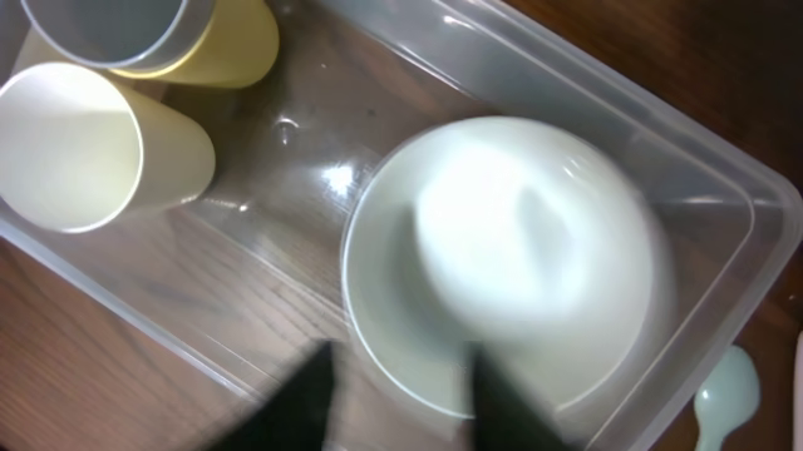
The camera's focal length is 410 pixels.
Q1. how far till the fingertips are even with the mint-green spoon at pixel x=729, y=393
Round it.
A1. 0.11 metres.

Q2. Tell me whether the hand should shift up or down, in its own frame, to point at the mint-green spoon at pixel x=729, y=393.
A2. Down.

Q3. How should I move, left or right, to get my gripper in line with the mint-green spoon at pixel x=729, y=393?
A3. Right.

